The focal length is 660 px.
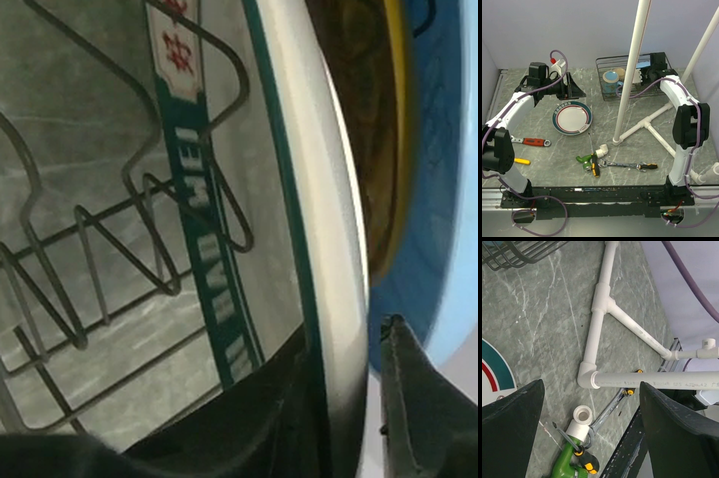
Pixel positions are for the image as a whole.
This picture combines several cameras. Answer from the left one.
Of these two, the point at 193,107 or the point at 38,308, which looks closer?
the point at 193,107

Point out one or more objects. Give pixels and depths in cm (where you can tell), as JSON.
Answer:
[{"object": "rack wires", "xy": [31, 266]}, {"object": "dark yellow-centred plate", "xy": [375, 83], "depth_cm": 18.2}, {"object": "light-blue plate", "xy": [477, 114], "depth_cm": 14.8}]

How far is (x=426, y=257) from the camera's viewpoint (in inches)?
6.82

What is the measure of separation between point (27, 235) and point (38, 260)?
0.015m

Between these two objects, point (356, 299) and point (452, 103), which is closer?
point (356, 299)

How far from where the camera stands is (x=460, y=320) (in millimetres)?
177

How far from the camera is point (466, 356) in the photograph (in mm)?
393

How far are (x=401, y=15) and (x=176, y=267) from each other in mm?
220

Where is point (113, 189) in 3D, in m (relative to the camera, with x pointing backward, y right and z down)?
(-0.309, -0.053, -0.022)

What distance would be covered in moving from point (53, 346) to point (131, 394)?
0.085 meters

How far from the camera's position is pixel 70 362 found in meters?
0.355

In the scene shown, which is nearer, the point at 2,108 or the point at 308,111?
the point at 308,111

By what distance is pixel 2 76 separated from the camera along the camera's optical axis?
0.250m

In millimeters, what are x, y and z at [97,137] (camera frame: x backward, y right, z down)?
(-288, -56, -42)

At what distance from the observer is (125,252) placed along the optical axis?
332mm

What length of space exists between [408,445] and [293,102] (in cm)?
5.6

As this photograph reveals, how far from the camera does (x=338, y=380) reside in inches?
4.29

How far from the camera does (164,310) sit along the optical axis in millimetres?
381
